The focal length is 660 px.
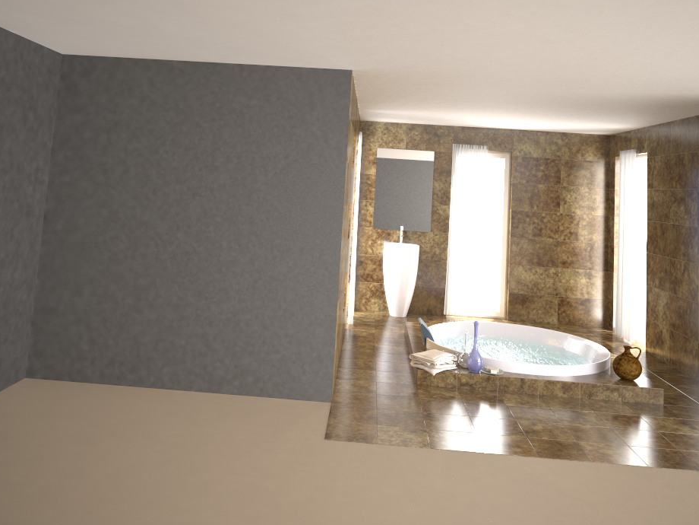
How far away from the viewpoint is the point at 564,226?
8808 mm

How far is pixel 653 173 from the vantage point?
735 cm

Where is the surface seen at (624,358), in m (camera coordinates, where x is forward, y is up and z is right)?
(5.89, -0.78, 2.32)

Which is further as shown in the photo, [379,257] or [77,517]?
[379,257]

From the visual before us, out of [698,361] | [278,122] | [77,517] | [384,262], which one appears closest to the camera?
[77,517]

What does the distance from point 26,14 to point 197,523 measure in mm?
2941

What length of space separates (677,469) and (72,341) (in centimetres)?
425

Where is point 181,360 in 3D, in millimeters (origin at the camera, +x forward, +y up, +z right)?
(5232, -711, -1268)

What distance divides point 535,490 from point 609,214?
5.61 m

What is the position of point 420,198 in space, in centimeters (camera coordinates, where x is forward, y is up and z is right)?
(882, 85, 95)

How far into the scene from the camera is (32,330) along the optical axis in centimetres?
525

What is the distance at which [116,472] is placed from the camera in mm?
3840

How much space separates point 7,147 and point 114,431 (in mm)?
2015

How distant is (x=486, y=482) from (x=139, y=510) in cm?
187

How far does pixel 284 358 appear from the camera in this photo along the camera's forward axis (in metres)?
5.20

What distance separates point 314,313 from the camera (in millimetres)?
5160

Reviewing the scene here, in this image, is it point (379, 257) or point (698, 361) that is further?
point (379, 257)

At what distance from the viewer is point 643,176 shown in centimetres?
839

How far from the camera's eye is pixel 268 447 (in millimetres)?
4332

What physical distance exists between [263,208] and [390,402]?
174cm

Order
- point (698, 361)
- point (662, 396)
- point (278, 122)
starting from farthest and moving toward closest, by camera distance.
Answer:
point (698, 361)
point (662, 396)
point (278, 122)

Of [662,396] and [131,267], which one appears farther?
[662,396]

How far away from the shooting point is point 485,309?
32.5 ft
